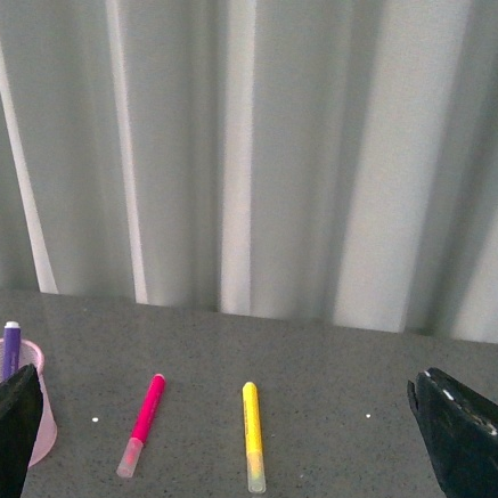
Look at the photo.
If this image had been mistakenly mirrored left-to-right, on which side of the purple pen at 11,341 would the pink pen at 125,470 appear, left or right?
A: right
B: left
B: left

If this photo were mirrored horizontally, which would appear on the right, the pink pen at 125,470 or the purple pen at 11,341?
A: the pink pen
B: the purple pen
B: the purple pen

